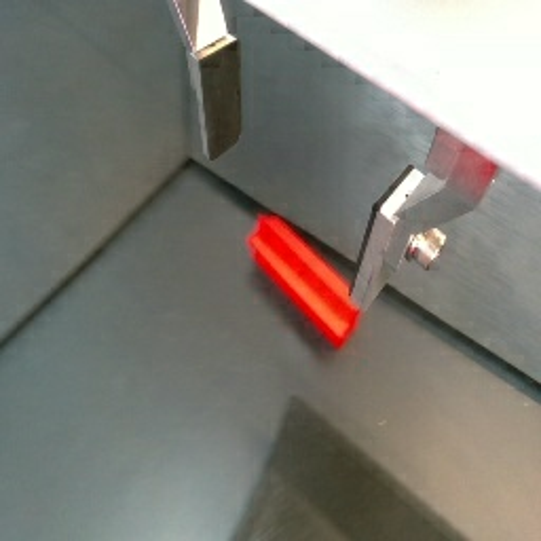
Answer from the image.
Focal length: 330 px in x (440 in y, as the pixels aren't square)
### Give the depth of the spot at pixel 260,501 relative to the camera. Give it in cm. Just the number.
20.4

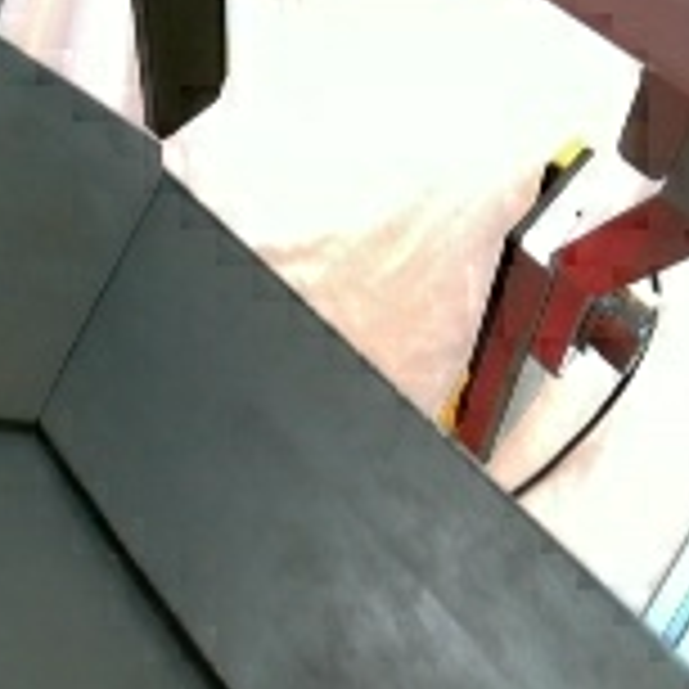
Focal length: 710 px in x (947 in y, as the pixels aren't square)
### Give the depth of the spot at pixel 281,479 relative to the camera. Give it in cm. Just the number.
45.8

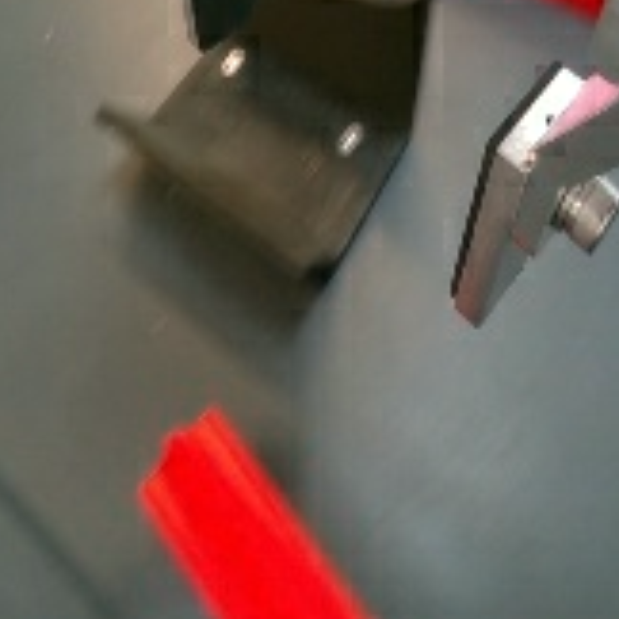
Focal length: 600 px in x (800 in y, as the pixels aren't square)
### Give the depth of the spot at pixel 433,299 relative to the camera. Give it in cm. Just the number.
27.9

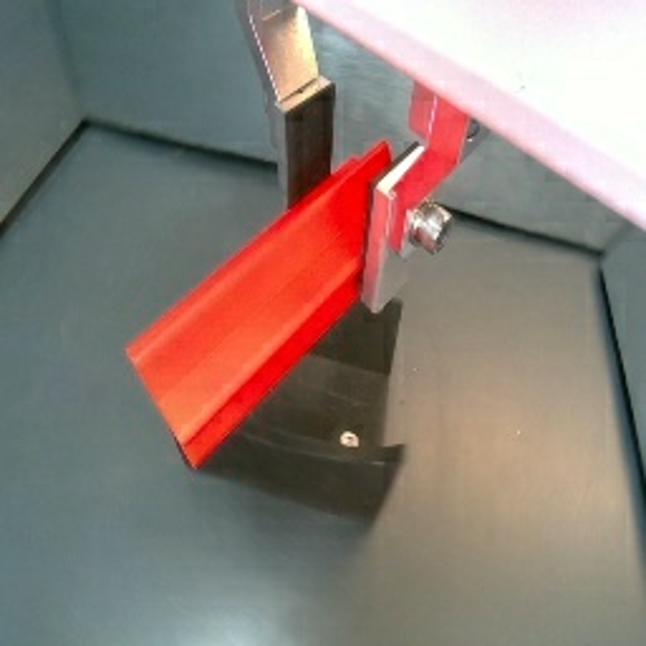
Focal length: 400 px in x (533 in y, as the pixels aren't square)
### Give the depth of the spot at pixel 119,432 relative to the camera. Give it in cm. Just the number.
25.3

